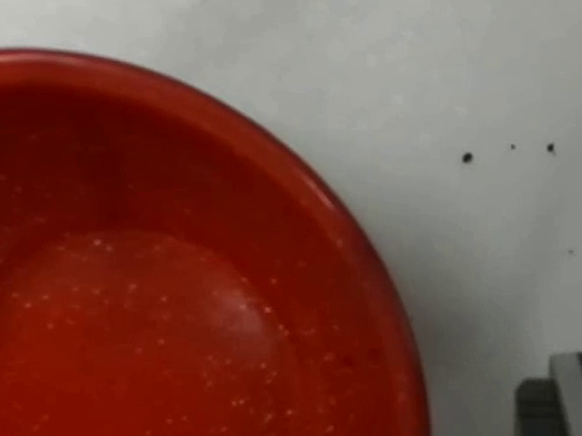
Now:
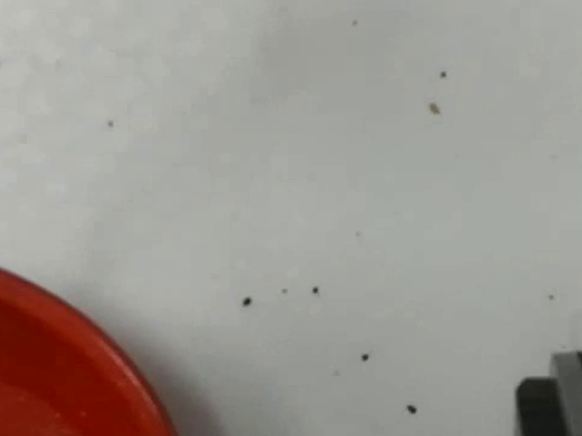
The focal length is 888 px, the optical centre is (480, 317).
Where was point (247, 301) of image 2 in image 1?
[467, 157]
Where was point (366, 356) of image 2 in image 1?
out of view
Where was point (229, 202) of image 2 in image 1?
[451, 29]
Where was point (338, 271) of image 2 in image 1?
[580, 123]
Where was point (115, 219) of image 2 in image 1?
[315, 45]
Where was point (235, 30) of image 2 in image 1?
out of view
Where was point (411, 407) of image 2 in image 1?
out of view
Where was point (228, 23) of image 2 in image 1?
out of view
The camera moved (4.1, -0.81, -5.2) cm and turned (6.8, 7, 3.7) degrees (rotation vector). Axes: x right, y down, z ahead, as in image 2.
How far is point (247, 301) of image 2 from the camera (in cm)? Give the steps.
Match in image 1: (467, 157)
Lens distortion: small
Without the rotation = (467, 157) rotated by (-6.8, -7, -3.7) degrees = (352, 268)
Disparity in x = 352 - 247 = 105 px
Pixels from centre = 352 - 480 = -128 px
Depth = (focal length * move right - pixels from centre * move ahead) / disparity = (888 * 4.1 - (-128) * (-5.2)) / 105 = (3640.8 - 665.6) / 105 = 2975.2 / 105 = 28.3 cm
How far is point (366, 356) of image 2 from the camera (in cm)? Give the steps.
Match in image 1: out of view, so can't triangulate
Estimated depth ~ 28.9 cm
